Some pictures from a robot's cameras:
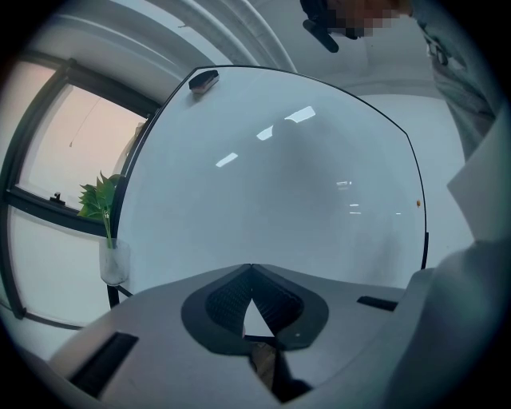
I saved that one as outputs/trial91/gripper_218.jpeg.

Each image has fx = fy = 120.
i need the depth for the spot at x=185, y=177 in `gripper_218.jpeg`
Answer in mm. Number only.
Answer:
240
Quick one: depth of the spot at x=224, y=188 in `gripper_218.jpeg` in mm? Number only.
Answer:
239
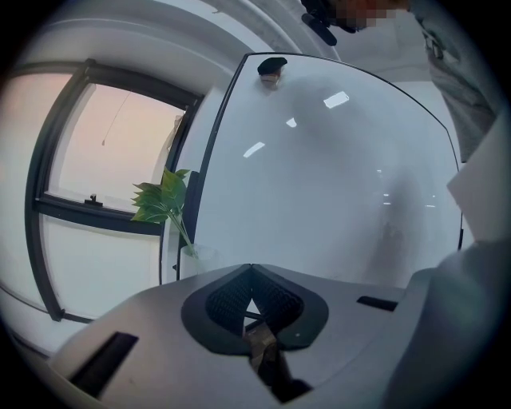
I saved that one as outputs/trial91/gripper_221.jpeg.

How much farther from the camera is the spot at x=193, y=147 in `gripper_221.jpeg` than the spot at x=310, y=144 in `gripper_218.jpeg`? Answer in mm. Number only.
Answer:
153
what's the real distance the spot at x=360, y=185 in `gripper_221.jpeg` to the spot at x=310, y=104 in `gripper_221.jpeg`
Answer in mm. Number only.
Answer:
233
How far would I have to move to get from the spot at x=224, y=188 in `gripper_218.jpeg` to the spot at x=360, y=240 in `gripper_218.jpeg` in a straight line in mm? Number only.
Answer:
338
